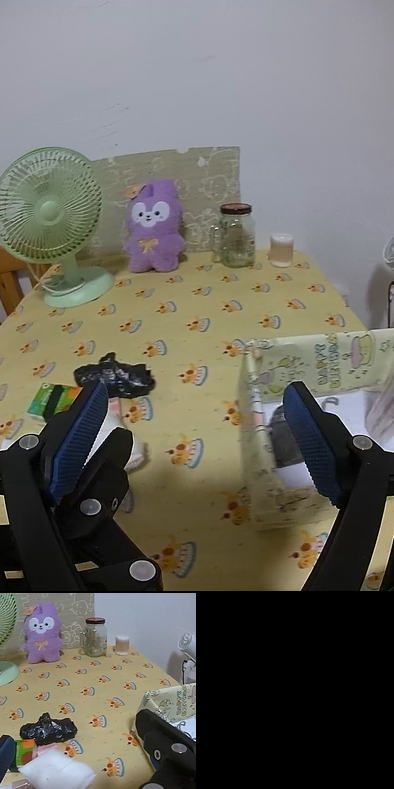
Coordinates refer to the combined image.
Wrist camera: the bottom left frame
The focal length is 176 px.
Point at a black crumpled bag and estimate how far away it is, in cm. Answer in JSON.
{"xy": [49, 729], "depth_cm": 29.9}
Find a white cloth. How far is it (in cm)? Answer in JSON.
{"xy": [58, 777], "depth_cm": 20.0}
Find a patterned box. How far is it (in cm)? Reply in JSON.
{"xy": [176, 697], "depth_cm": 28.1}
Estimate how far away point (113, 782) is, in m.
0.237
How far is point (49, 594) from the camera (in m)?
0.596
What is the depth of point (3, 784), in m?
0.231
